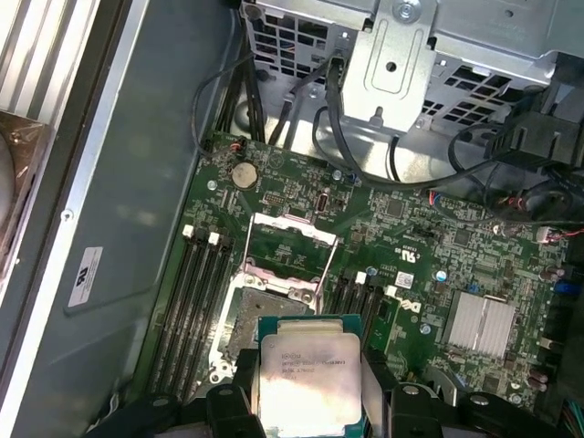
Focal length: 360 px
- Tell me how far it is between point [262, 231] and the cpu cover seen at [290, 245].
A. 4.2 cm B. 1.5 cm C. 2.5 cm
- C
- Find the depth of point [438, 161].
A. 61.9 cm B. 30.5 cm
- B
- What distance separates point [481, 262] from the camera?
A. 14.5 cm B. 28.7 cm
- B
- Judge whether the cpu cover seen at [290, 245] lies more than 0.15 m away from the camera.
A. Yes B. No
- A
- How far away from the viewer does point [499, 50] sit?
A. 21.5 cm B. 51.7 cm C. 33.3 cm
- A
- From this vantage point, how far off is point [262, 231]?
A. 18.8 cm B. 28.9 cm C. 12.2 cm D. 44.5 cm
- B
